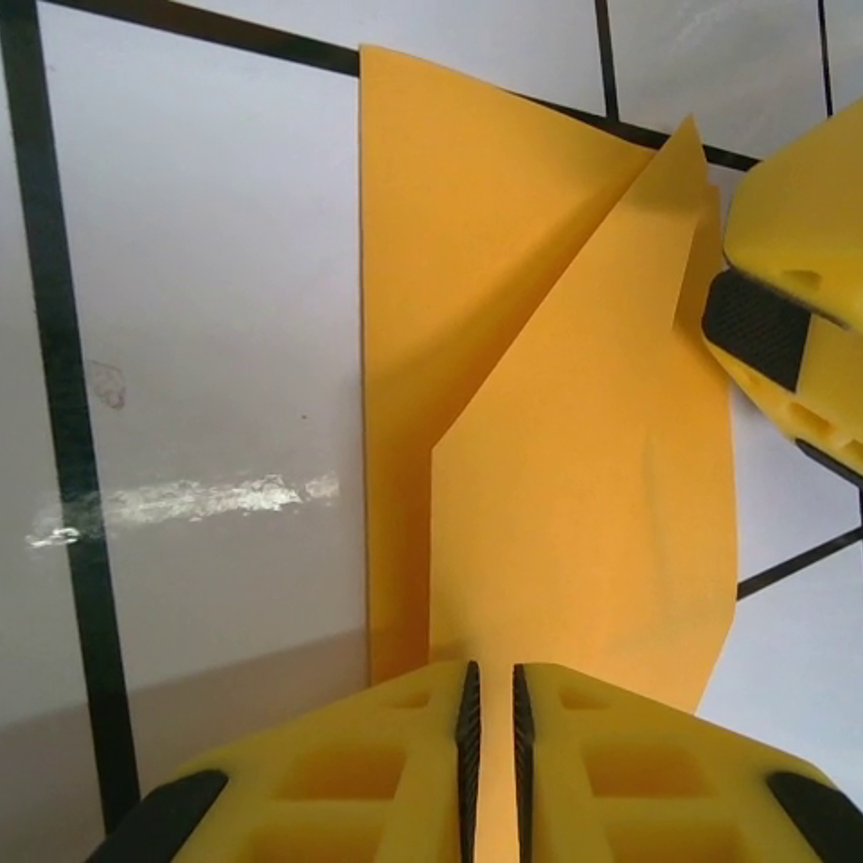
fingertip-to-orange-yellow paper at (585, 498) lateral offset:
Right 0.6 inches
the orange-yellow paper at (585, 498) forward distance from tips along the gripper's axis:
1.4 inches
